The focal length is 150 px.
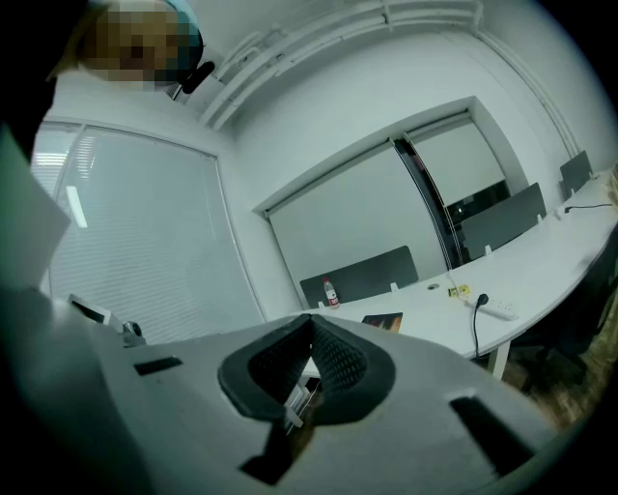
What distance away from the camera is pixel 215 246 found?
3.123 feet

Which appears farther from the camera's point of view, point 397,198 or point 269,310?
point 269,310

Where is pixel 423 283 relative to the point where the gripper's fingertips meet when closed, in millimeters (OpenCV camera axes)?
(674, 195, 604)

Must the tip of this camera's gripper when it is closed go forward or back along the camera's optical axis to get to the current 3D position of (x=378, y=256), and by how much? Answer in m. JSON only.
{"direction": "forward", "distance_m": 0.742}

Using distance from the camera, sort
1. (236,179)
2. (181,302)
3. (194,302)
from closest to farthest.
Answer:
1. (181,302)
2. (194,302)
3. (236,179)

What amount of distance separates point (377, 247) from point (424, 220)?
1.298 feet

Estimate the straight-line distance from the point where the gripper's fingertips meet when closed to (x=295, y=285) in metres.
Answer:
1.310

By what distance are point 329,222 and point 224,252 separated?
0.859 m

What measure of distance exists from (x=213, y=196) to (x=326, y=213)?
38.63 inches

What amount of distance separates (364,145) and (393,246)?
2.603ft

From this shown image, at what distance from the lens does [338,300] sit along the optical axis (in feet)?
3.277

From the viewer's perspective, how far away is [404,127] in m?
0.818

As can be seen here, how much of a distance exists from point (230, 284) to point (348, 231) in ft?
3.166

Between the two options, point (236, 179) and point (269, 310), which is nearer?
point (269, 310)

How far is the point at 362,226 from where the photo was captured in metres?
1.065

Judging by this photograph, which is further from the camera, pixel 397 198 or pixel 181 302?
pixel 397 198

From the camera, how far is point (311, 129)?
1.057 m

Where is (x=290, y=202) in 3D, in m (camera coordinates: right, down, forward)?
(-0.190, -0.374, 1.351)

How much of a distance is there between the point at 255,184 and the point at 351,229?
1018mm

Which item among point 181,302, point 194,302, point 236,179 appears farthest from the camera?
point 236,179

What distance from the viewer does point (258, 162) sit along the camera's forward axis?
132.8 centimetres

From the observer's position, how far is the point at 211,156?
3.852 ft

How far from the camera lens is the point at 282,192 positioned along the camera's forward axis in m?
1.272

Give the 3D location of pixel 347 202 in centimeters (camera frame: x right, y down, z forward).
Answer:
(29.4, -31.1, 111.0)

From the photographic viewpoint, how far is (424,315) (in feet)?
1.531

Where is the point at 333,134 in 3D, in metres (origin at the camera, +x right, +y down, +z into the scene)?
(0.183, -0.832, 0.975)

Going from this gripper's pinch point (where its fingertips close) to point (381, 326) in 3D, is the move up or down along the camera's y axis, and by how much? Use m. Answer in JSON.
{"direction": "down", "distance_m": 0.320}
